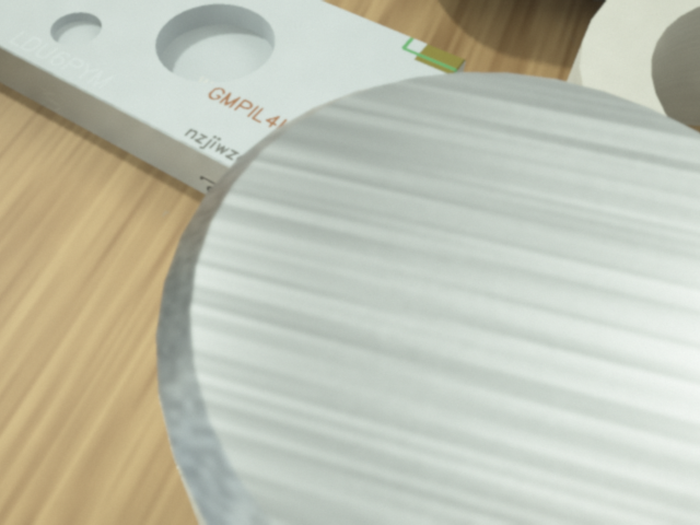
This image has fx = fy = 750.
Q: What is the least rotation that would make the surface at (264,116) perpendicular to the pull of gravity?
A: About 0°
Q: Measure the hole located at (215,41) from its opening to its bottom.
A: About 0.8 cm
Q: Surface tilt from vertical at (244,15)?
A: About 0°
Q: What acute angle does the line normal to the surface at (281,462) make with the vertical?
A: About 0°
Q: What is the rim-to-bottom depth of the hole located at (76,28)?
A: About 0.3 cm
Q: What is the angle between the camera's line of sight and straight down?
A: About 35°
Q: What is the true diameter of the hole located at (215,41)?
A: About 3.8 cm
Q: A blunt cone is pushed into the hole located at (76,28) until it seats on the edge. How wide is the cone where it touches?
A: About 1.7 cm
